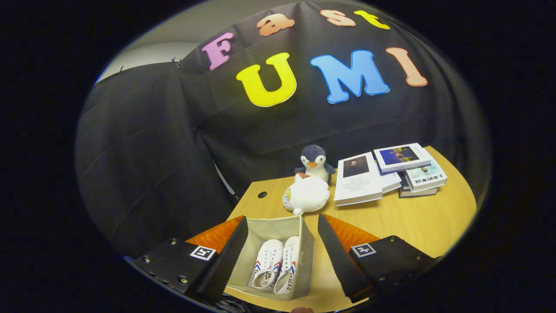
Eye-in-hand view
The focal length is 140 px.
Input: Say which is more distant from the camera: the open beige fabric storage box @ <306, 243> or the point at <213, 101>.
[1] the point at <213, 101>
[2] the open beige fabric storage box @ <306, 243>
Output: 1
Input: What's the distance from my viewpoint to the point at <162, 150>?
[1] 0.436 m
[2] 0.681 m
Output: 2
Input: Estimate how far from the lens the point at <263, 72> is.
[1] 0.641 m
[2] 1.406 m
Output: 1
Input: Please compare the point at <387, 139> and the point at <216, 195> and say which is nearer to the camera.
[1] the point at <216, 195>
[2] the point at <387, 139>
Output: 2
